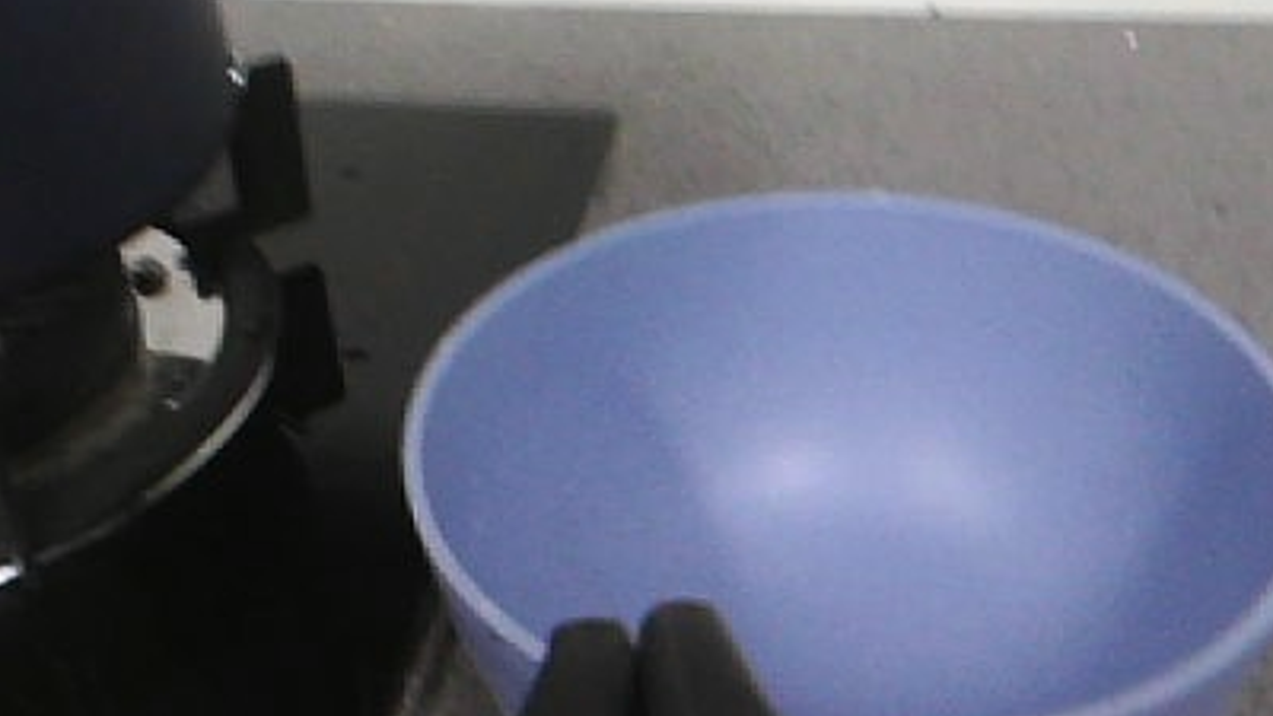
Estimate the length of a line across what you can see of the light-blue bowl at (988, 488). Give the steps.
Real size ≈ 14.4 cm
Edges: (453, 332), (1254, 660)
Size in pixels = √((1254 - 453)² + (660 - 332)²) = 866 px
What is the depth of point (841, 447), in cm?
33.9
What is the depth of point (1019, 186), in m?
0.468
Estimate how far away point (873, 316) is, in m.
0.331
